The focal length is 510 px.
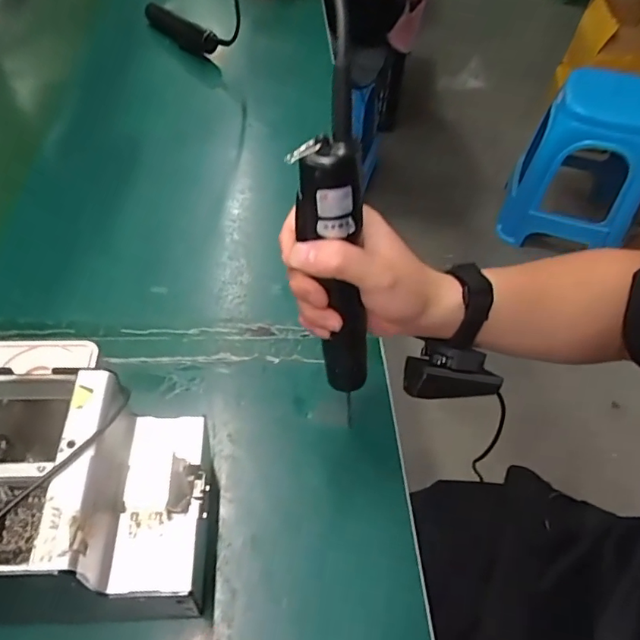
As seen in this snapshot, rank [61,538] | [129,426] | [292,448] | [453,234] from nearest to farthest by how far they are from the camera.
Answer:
[61,538] → [129,426] → [292,448] → [453,234]

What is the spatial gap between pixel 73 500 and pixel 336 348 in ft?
0.648

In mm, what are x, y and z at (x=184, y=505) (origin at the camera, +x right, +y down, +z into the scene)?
(-96, 131, 361)

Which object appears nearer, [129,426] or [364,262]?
[364,262]

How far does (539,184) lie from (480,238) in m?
0.235

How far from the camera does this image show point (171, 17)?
89.4cm

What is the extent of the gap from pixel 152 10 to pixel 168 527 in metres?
0.927

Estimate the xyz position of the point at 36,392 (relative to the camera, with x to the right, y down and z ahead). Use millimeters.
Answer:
(-189, 48, 337)

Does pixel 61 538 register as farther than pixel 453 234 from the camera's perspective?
No

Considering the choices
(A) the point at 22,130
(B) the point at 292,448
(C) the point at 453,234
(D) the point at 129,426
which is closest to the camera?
(D) the point at 129,426

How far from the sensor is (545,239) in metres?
1.660

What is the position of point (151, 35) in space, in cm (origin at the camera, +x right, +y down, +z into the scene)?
(-30.4, -51.3, 91.4)

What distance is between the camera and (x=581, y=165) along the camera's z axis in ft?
5.781

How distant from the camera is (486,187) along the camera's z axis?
1893 millimetres

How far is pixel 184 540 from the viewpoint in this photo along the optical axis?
13.42 inches

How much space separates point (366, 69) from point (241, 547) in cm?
126.5

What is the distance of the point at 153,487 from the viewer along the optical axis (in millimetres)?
351

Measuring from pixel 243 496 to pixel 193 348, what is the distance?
161 mm

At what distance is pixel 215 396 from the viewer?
1.616 feet

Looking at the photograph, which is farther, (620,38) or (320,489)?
(620,38)

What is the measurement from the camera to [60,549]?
268 mm

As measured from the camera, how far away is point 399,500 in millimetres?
496

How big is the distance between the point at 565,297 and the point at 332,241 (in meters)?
0.224
